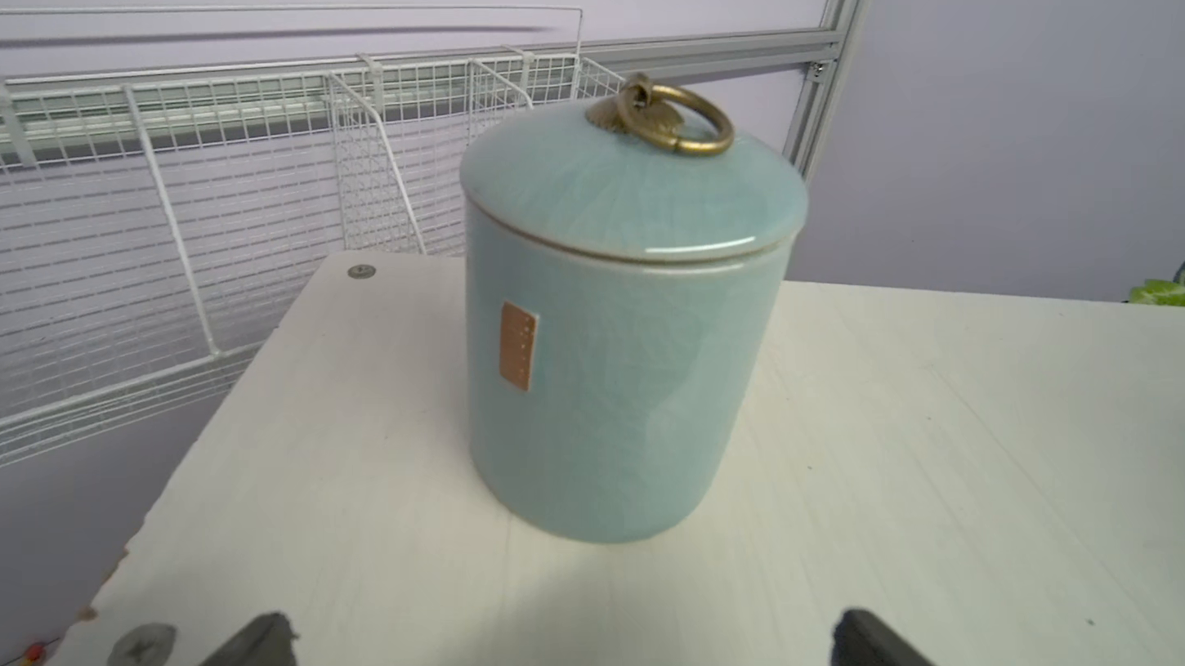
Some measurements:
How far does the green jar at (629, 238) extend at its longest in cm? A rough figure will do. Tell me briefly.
About 11 centimeters, I think.

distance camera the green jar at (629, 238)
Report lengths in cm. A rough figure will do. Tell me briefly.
10 centimeters.

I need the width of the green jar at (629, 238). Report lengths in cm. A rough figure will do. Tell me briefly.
Close to 7 centimeters.

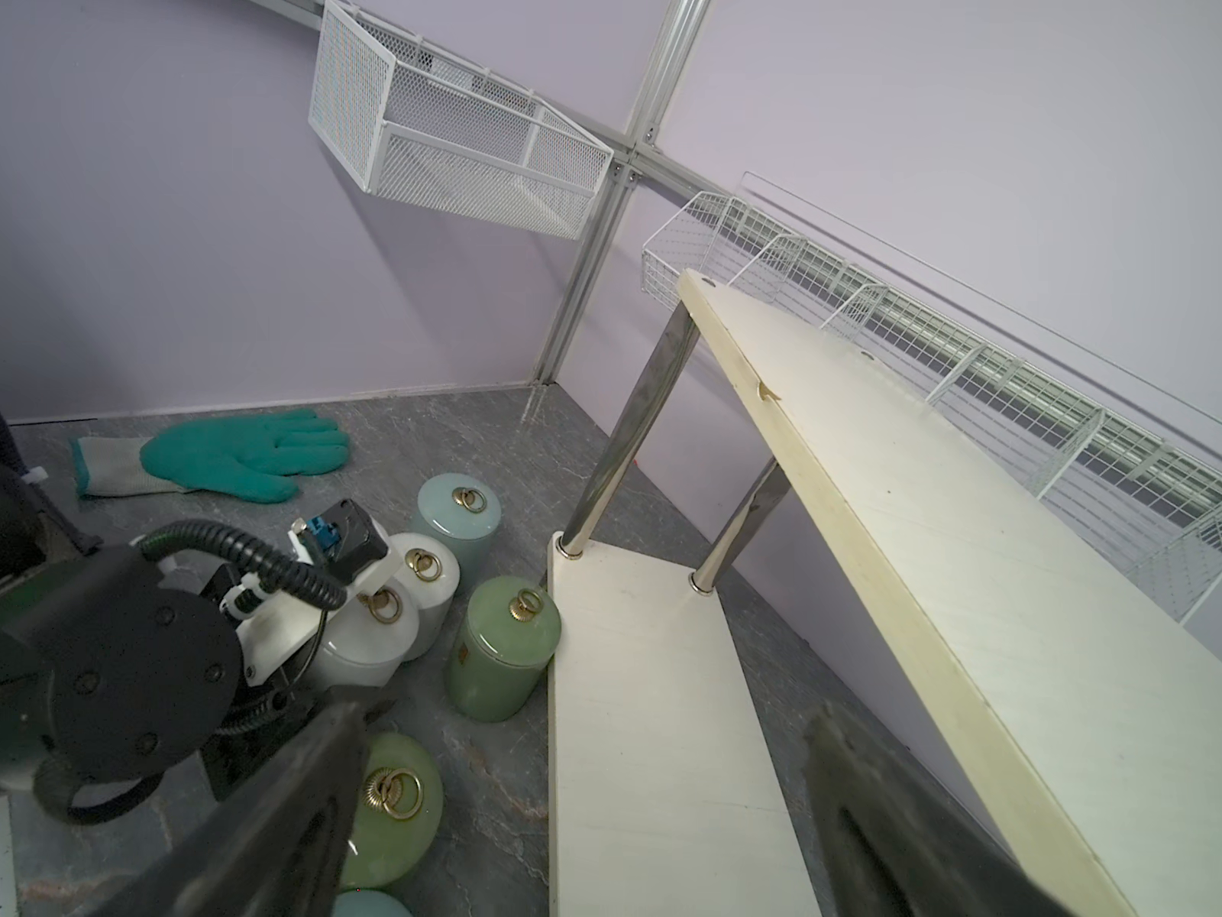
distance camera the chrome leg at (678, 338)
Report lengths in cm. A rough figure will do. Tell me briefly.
41 centimeters.

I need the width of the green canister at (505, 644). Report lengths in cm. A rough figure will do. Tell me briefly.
Close to 7 centimeters.

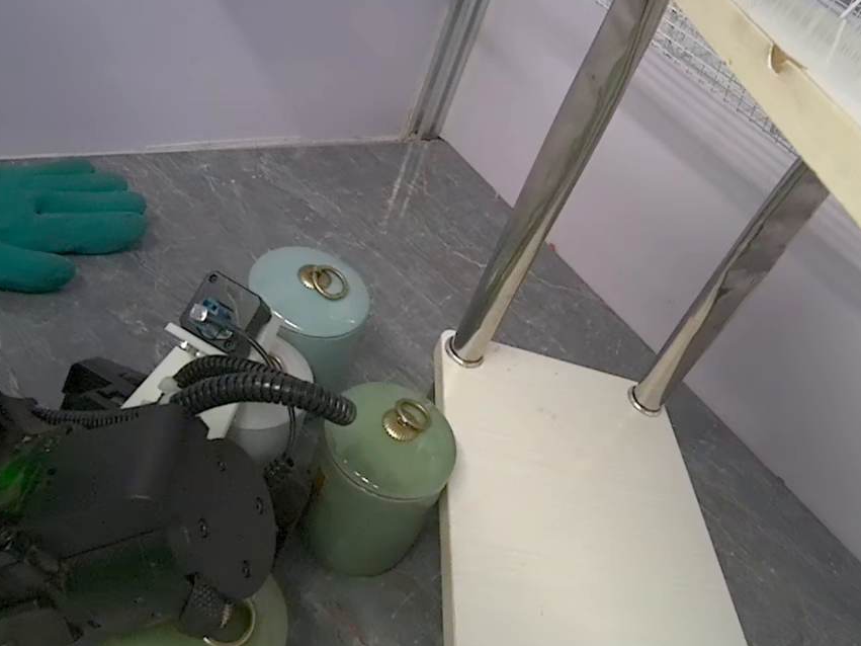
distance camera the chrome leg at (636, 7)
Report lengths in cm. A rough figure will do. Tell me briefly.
36 centimeters.

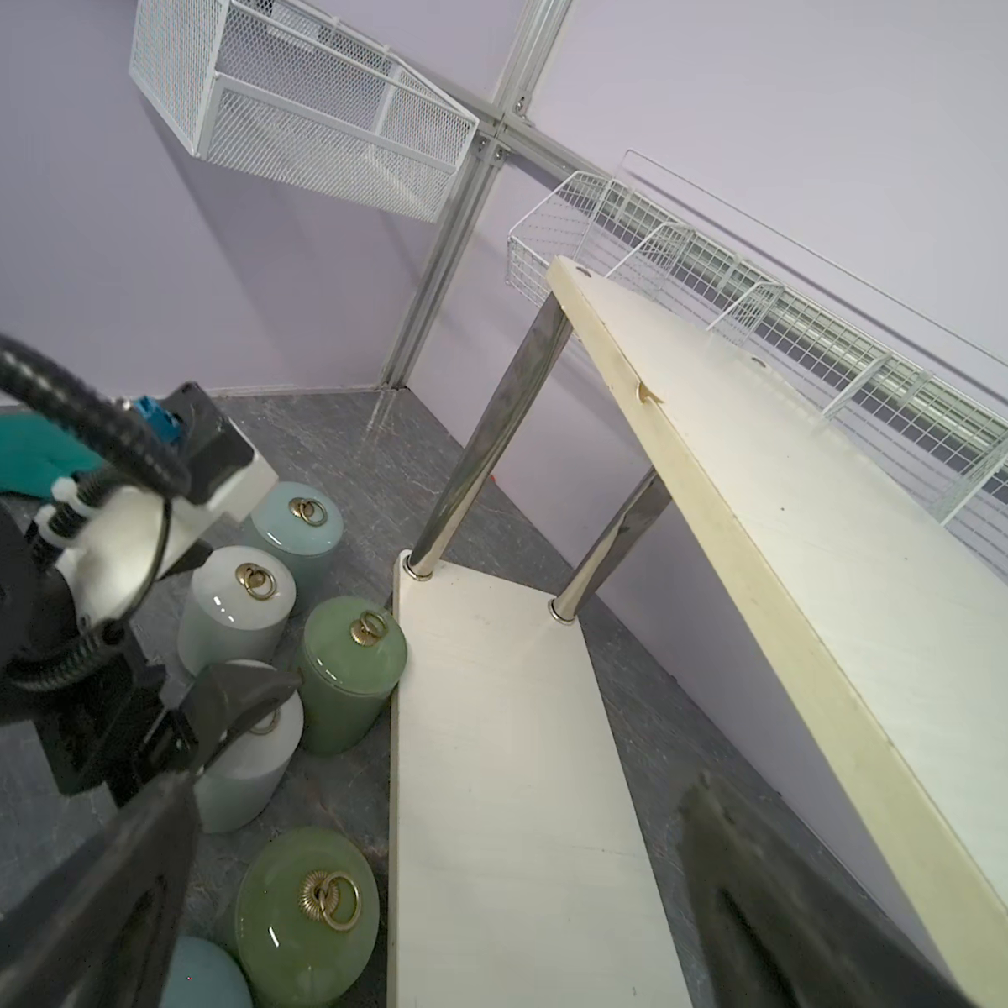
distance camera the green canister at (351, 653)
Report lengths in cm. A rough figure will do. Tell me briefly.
40 centimeters.

